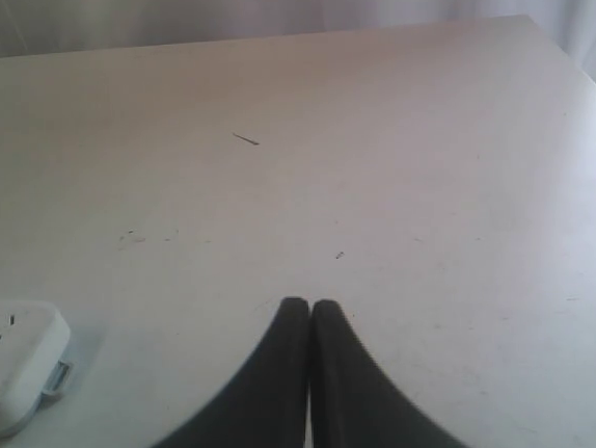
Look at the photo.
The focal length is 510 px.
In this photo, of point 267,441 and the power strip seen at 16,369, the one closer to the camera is point 267,441.
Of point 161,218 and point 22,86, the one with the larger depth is point 22,86.
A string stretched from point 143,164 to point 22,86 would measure 10.5 inches.
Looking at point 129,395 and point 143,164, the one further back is point 143,164.
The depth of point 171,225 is 15.0 inches.
